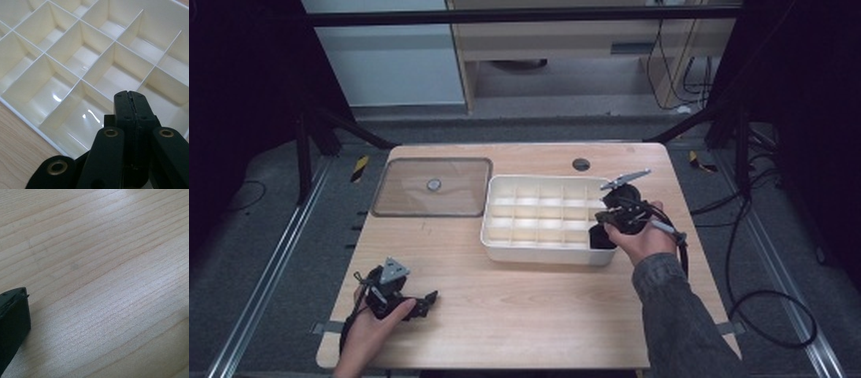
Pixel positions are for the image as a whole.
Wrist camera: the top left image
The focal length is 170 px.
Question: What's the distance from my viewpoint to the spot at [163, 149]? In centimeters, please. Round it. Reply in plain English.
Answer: From where the picture was taken, the spot at [163, 149] is about 6 cm away.

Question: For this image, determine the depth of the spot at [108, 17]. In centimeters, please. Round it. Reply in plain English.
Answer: In camera coordinates, the spot at [108, 17] has a depth of 27 cm.

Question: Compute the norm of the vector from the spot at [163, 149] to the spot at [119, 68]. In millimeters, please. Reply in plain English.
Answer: Straight-line distance, the spot at [163, 149] to the spot at [119, 68]: 189 mm.

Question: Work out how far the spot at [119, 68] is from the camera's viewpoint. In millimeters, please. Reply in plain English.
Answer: The z-distance from the camera to the spot at [119, 68] is 240 mm.

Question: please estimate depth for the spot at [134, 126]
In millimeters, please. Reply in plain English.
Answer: In this image, the depth of the spot at [134, 126] is roughly 81 mm.

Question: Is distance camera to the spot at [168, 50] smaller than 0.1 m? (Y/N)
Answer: N

